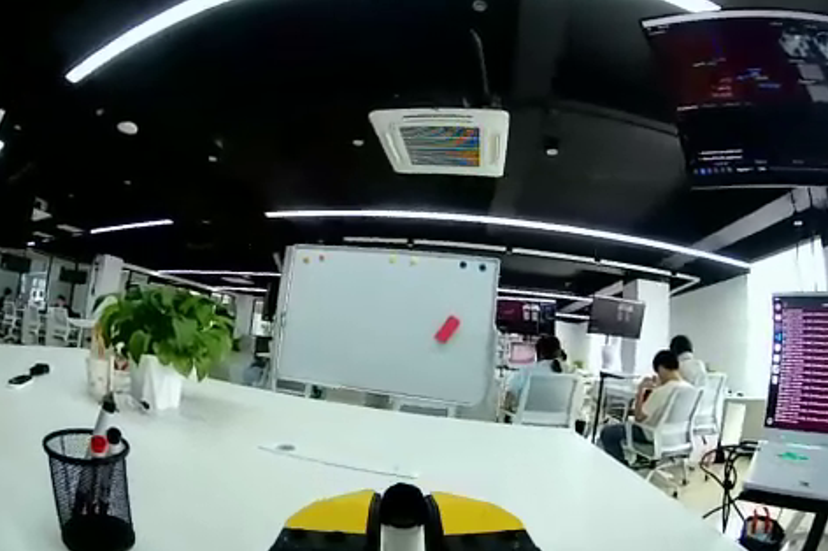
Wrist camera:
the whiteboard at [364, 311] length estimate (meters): 0.930
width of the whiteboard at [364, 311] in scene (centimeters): 58.2
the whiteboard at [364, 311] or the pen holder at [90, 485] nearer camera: pen holder
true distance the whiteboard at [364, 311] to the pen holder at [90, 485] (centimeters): 133.1
